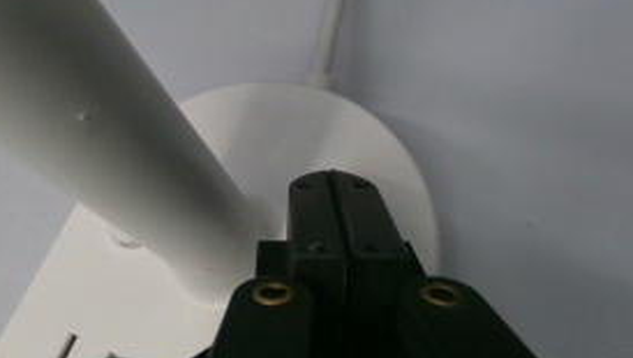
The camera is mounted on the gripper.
How much distance separates the camera from the spot at (132, 146)?
=> 67 millimetres.
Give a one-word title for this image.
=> Gripper
How far is the point at pixel (8, 72) from where the picture was taken?
=> 49 millimetres.
Find the distance between the spot at (220, 132) and the camera.
=> 138 millimetres.
Check the photo: how much farther is the spot at (500, 292) than the spot at (218, 306)?
=> 22 millimetres.
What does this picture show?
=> A closed black gripper is in front of a white object with a round base, a thick slanted post and a thin cord or rod at the back, on a pale surface.
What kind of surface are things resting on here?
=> A plain, pale bluish-grey surface
